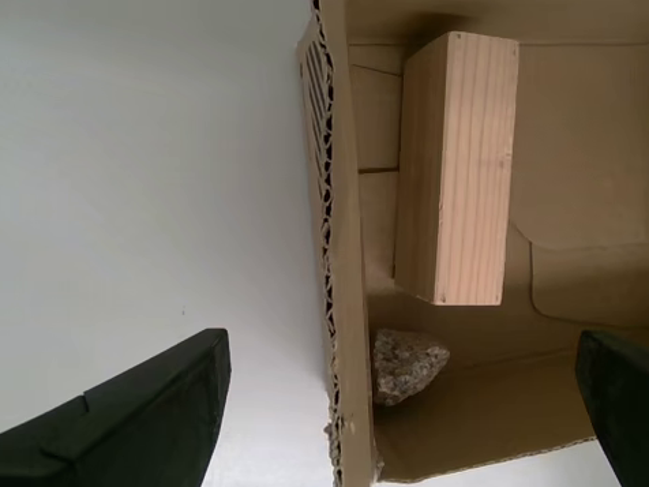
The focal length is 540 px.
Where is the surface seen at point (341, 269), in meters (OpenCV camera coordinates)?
(0.004, 0.006, 0.129)

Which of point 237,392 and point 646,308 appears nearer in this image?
point 237,392

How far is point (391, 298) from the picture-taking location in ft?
1.013

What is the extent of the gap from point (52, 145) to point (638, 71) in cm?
34.6

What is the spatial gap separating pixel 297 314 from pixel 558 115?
199 millimetres

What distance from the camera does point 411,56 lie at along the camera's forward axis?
28.3 centimetres

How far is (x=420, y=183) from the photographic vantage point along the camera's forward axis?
268mm

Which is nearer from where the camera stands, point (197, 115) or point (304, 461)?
point (197, 115)

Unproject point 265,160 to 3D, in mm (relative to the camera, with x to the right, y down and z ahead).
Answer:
(-32, -45, 297)

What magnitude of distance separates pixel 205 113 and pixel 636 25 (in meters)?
0.244

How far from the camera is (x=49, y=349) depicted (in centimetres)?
28.3

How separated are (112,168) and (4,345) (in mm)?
106

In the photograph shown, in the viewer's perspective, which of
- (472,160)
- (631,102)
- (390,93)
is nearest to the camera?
(472,160)

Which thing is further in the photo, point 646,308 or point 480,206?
point 646,308

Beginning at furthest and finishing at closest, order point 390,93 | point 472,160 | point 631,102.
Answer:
point 631,102, point 390,93, point 472,160

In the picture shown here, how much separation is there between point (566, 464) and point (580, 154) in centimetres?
20.7

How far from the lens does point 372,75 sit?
301 millimetres

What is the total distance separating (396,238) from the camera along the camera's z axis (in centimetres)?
30.4

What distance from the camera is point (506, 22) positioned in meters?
0.280

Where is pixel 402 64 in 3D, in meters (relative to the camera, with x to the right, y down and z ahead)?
(0.044, -0.100, 0.303)

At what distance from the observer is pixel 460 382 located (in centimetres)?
30.4

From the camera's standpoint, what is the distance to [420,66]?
269 mm

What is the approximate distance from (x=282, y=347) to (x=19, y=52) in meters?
0.200
